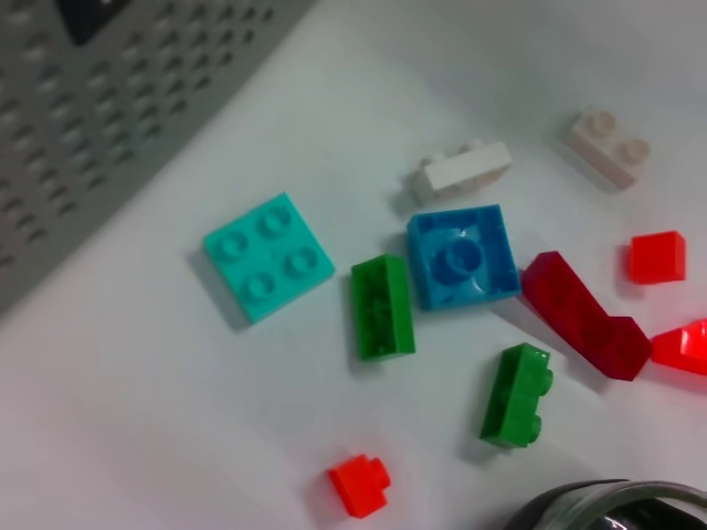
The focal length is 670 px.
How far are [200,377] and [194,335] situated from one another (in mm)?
13

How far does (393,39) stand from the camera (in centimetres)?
25.3

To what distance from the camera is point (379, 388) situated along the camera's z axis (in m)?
0.217

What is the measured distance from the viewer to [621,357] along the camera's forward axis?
8.91 inches

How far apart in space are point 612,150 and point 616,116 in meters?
0.023

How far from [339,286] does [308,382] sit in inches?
1.32

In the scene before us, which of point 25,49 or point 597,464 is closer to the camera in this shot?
point 25,49

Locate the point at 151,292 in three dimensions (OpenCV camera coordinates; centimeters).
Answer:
(-6.1, 0.7, 21.2)

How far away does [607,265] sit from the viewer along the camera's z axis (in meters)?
0.245

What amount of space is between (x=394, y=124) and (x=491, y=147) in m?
0.036

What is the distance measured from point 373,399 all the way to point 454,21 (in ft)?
0.486

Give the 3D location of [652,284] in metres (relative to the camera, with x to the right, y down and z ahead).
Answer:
(0.108, 0.005, 0.241)

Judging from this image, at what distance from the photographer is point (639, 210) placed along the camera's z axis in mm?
253

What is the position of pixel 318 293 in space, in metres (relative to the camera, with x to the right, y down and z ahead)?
(-0.009, 0.008, 0.222)

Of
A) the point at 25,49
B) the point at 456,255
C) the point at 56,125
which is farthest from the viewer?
the point at 456,255

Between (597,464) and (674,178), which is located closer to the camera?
(597,464)

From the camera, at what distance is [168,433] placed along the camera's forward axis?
0.201 meters

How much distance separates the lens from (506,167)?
0.236 m

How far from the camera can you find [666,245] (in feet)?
0.775

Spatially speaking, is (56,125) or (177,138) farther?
(177,138)

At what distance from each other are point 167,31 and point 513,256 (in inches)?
5.50

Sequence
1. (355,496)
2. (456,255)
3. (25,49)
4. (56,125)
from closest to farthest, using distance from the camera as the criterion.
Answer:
1. (25,49)
2. (56,125)
3. (355,496)
4. (456,255)

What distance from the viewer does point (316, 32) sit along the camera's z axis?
0.248 meters
